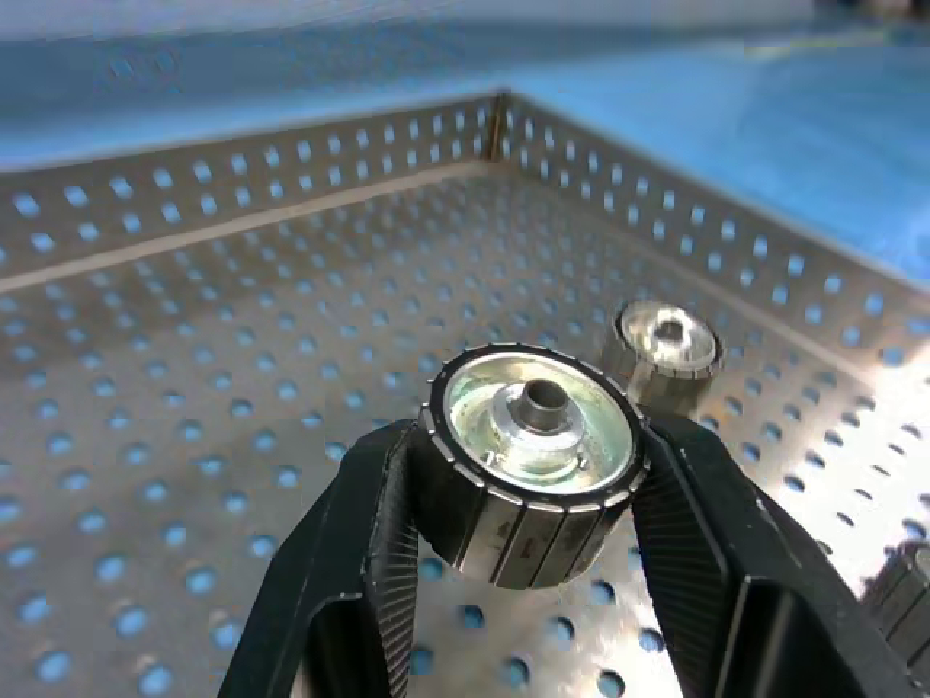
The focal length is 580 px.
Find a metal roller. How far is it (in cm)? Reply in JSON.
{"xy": [531, 464], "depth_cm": 8.9}
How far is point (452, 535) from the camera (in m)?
0.092
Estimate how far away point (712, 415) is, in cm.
21.1
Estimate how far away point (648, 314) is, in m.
0.201
